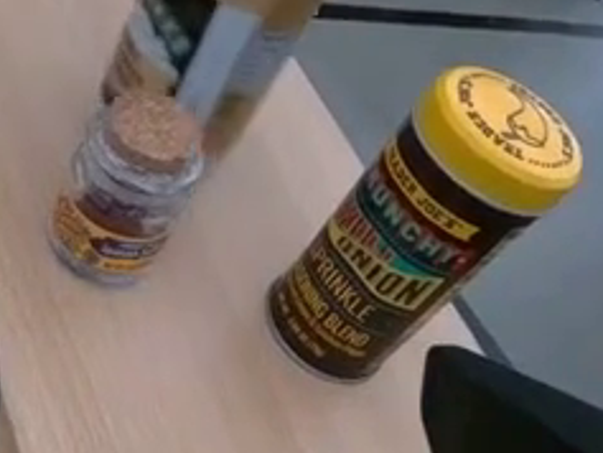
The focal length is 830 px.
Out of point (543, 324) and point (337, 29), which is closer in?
point (543, 324)
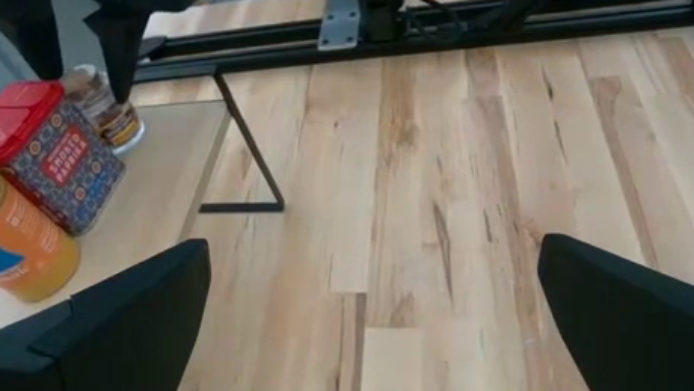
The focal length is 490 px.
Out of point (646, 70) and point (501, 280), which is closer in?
point (501, 280)
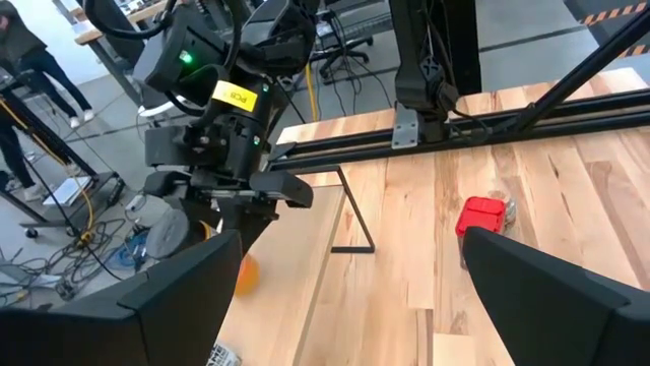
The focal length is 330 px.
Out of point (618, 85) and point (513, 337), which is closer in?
point (513, 337)
